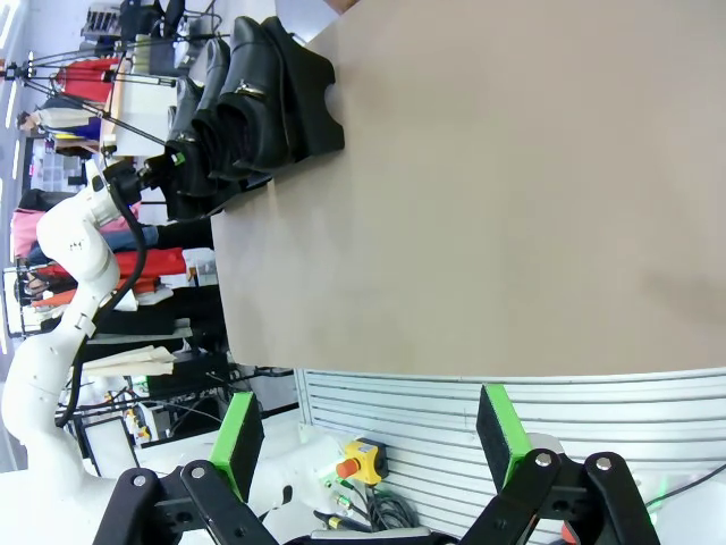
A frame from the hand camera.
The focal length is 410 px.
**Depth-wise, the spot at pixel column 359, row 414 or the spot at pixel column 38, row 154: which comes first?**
spot at pixel column 359, row 414

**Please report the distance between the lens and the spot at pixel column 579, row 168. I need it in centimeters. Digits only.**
38

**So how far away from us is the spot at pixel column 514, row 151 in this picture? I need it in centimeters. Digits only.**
43

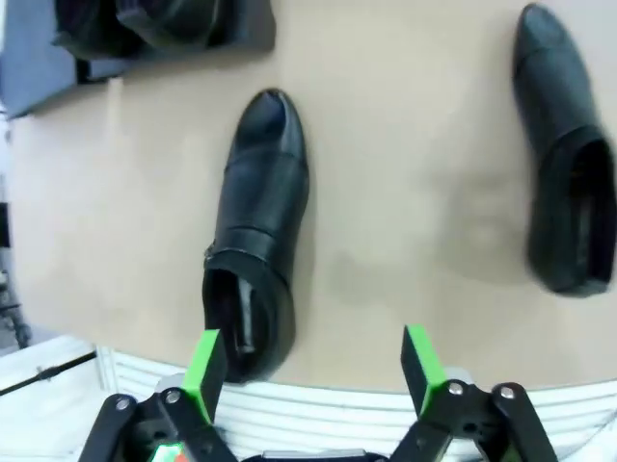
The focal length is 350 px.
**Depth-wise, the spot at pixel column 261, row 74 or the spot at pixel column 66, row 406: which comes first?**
spot at pixel column 261, row 74

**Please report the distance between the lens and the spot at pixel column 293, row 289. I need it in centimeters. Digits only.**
36

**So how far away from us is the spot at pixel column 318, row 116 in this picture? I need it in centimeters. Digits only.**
33

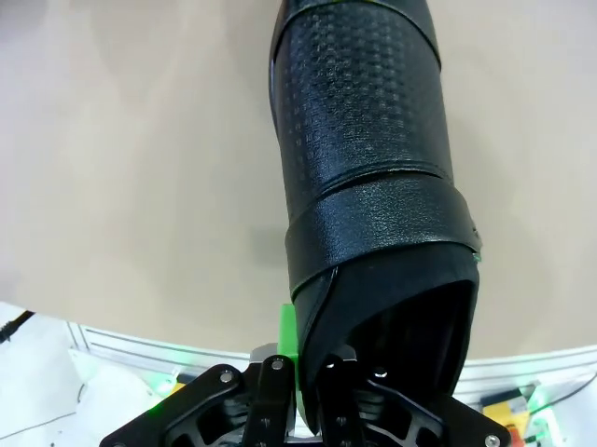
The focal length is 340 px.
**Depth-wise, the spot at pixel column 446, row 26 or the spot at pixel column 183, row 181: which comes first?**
spot at pixel column 446, row 26

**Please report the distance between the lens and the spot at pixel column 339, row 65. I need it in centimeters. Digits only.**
11

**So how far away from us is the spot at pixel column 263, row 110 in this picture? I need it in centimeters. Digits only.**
20

